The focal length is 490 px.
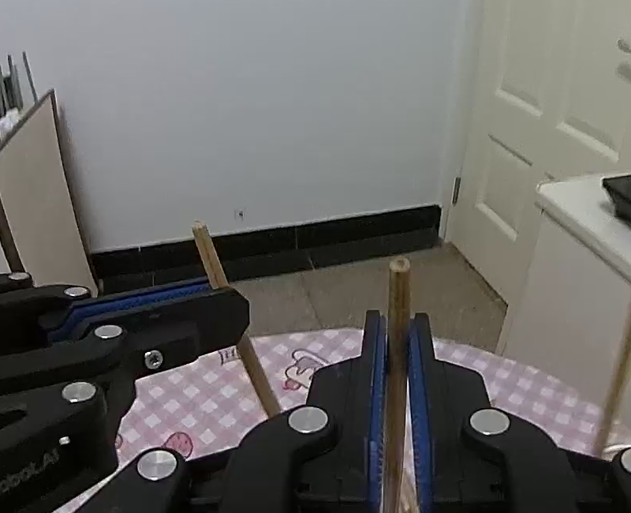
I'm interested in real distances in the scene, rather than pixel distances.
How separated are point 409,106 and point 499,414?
1674 millimetres

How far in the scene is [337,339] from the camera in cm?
48.3

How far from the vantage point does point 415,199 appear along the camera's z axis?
6.083 feet

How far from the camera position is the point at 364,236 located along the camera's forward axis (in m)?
1.879

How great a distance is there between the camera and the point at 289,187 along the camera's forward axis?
170.8 cm

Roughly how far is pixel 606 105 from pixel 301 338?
3.154 feet

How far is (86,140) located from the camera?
1440 mm

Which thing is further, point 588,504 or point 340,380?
point 340,380

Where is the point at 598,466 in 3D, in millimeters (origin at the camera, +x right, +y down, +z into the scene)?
(44, 36, 65)

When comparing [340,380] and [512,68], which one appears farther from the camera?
[512,68]

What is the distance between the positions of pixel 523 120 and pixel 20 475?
147.1cm

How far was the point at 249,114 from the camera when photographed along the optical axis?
153.0 centimetres

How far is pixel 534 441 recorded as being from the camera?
72 mm

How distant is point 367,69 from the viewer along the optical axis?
152.5cm

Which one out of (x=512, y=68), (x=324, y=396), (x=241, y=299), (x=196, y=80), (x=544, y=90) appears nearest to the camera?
(x=324, y=396)

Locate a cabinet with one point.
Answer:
(32, 181)

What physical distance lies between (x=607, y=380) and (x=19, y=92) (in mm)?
1628

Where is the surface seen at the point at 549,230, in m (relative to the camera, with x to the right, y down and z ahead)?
(0.307, -0.031, 0.591)
